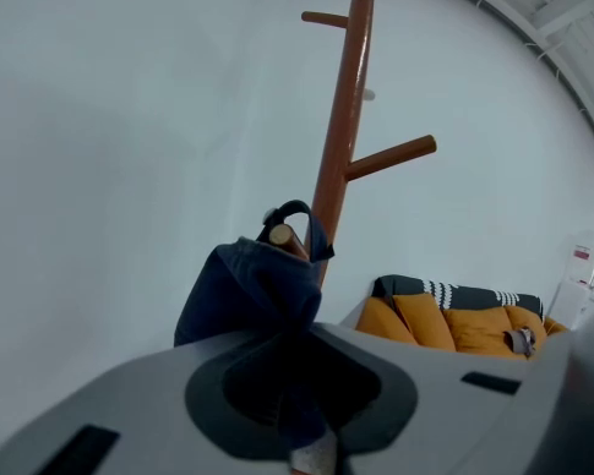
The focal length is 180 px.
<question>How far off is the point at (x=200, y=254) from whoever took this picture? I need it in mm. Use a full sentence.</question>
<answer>The distance from the camera to the point at (x=200, y=254) is 675 millimetres.</answer>
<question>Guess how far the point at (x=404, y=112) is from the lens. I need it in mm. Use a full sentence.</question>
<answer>Looking through the camera, the point at (x=404, y=112) is about 607 millimetres away.</answer>
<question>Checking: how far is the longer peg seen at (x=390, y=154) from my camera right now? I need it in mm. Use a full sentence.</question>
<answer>The distance from the camera to the longer peg seen at (x=390, y=154) comes out to 150 millimetres.</answer>
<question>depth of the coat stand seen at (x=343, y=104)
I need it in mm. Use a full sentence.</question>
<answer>The z-distance from the camera to the coat stand seen at (x=343, y=104) is 165 millimetres.</answer>
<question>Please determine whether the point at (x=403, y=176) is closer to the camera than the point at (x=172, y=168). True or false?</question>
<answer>False.</answer>
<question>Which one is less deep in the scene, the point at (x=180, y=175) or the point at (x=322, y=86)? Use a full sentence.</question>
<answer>Of the point at (x=180, y=175) and the point at (x=322, y=86), the camera is closer to the point at (x=180, y=175).</answer>
